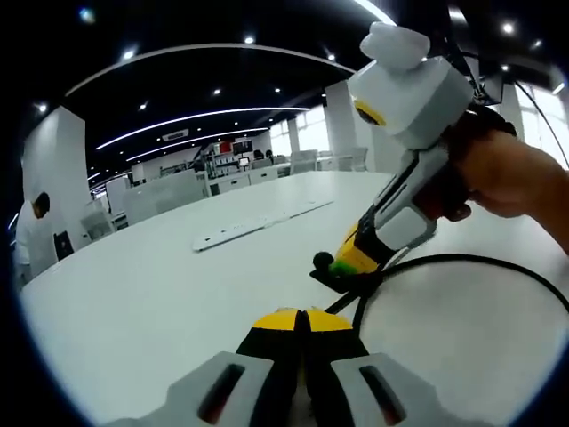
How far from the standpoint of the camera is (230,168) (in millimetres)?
7950

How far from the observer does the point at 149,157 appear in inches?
207.19

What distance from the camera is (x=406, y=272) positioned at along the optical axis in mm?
157

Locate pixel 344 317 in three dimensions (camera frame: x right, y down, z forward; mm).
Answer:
(35, 75, 127)

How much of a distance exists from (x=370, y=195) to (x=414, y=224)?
34.7cm

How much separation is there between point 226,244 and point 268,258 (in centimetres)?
10.3

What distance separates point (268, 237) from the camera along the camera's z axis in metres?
0.295

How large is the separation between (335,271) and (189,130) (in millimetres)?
7252

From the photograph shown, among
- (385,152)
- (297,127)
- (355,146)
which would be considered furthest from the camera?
(297,127)

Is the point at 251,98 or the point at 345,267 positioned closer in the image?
the point at 345,267

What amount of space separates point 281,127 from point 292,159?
14.609 ft

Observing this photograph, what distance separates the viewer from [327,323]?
0.081 meters

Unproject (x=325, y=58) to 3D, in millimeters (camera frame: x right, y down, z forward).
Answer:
(539, -3194, 2685)

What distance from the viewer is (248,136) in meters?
6.460

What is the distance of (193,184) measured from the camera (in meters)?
0.908

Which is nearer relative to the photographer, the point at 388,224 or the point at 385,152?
the point at 388,224

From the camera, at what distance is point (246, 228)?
347 mm

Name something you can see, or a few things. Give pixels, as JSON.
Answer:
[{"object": "black charging cable", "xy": [462, 258]}]
